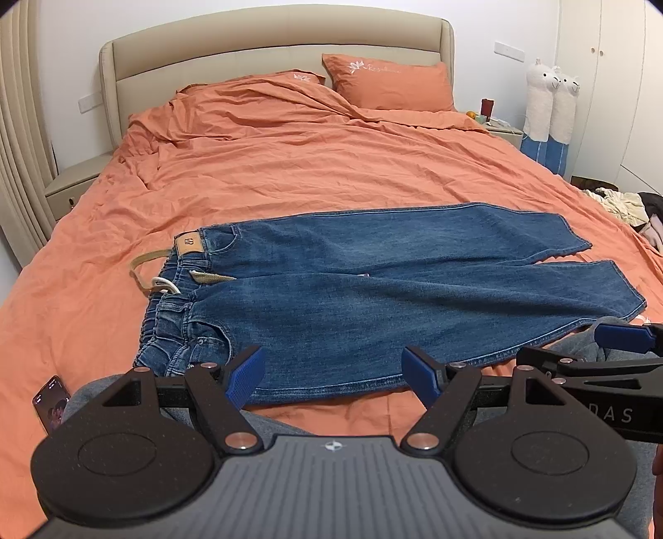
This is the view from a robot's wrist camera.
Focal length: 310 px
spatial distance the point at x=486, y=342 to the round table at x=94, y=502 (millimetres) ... No round table in this image.
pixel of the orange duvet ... x=311, y=166
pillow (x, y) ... x=390, y=83
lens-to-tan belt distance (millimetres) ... 490
